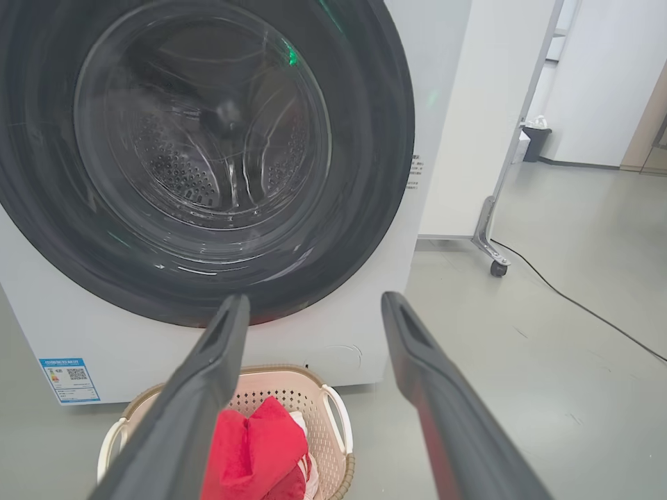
Question: Could you estimate how far the white washing machine located at (31, 326) is from the camera? No need to be exact.
Answer: 0.43 metres

Question: Is point (178, 345) at a shallower depth than point (216, 130)?
Answer: Nope

Question: Going by depth from the camera, is point (242, 102) the nearer one relative to point (356, 312)?
Answer: Yep

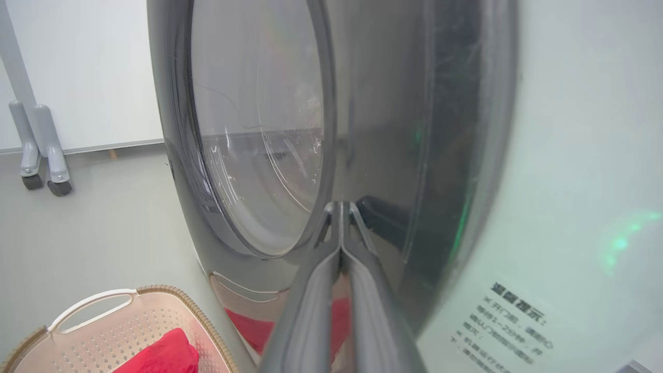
Question: Could you estimate how far point (133, 61) is from the camera? No need to be exact.
Answer: 0.84 metres

Question: Is point (63, 38) at a shallower depth than point (62, 353)?
Answer: Nope

Question: Going by depth from the camera, is point (127, 49) the nearer one relative to point (123, 155)?
Answer: Yep

